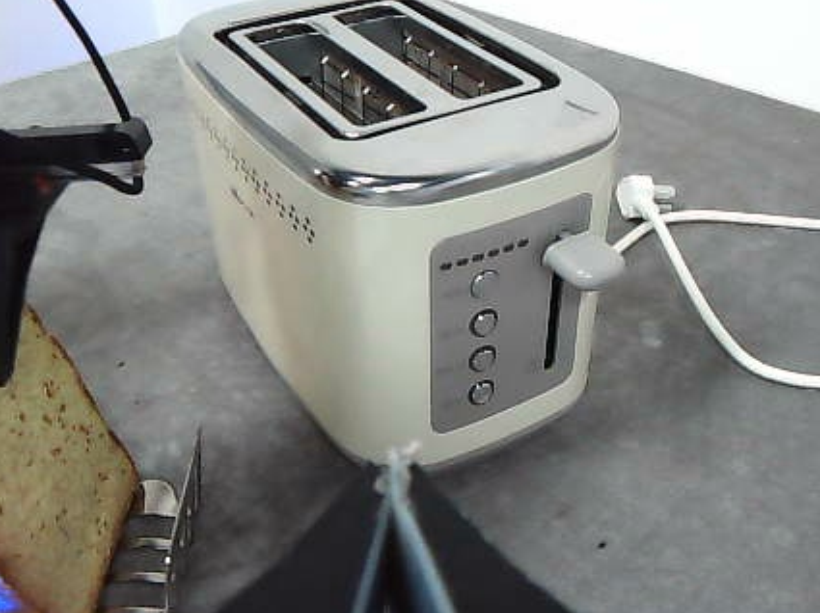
> Taking the bread as the starting point, is the button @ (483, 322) up or down in the frame?
up
> is the button right of my fingertips? Reply YES or NO.
YES
> If you had to move the bread by hand to line it up with the gripper, which sideways direction in the image would you move it?
right
> With the toaster as the reference, is the button down or up on screen?
down
> In the photo, does the toaster lie right or left of the bread?
right
> Assess: does a 400 mm forward motion of the gripper take the fingertips past the toaster? Reply YES or NO.
YES
